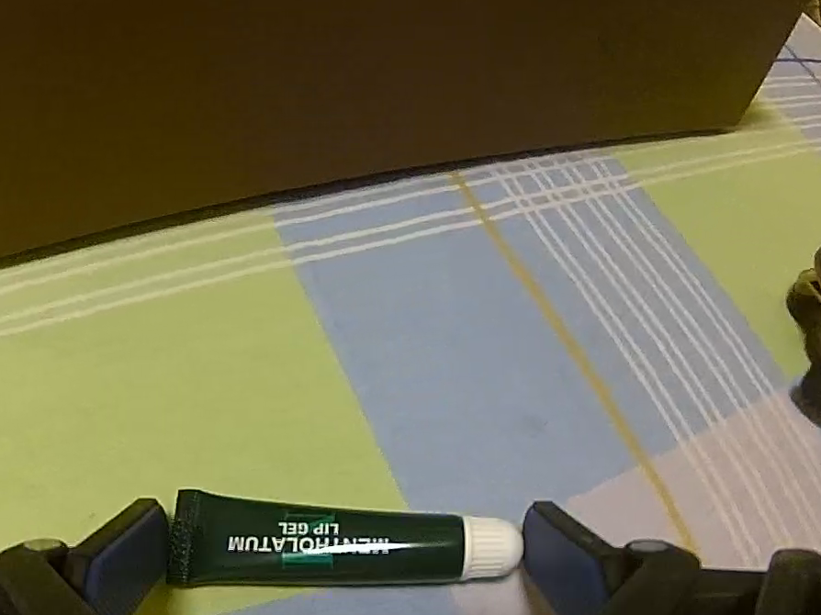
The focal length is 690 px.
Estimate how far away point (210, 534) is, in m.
0.148
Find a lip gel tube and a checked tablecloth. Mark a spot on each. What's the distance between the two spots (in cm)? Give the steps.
Lip gel tube: at (349, 540), depth ≈ 14.8 cm
Checked tablecloth: at (87, 359), depth ≈ 18.7 cm
Difference in the image plane ≈ 8.4 cm
Depth difference = 18.7 − 14.8 = 3.9 cm
Distance = √(difference in the image plane² + depth difference²) = √(8.4² + 3.9²) = 9.3 cm
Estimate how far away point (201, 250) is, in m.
0.212
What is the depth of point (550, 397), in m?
0.193
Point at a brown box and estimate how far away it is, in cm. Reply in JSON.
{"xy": [326, 47], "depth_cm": 17.9}
